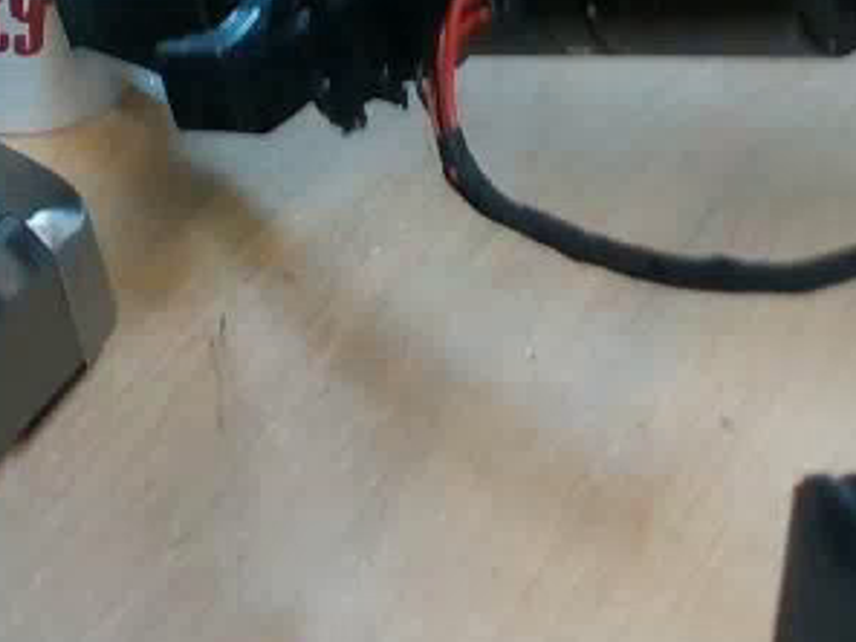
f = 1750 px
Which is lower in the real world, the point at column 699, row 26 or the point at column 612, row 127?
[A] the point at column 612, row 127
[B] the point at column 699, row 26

A

